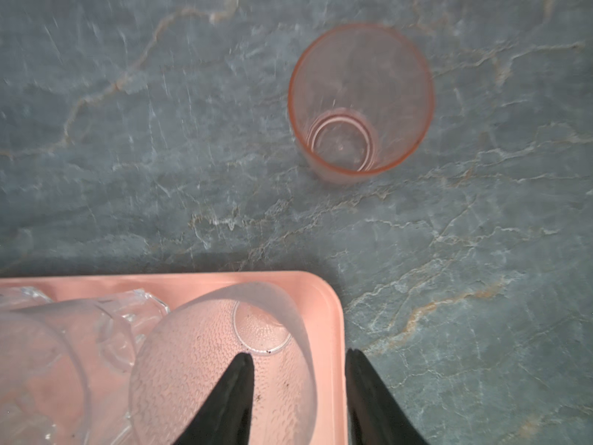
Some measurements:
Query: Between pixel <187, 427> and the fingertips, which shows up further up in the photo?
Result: the fingertips
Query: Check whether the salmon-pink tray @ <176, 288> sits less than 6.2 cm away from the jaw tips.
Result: no
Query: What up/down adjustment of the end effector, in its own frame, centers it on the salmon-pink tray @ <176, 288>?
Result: 4.9 cm down
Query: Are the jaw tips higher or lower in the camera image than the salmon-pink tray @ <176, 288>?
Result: lower
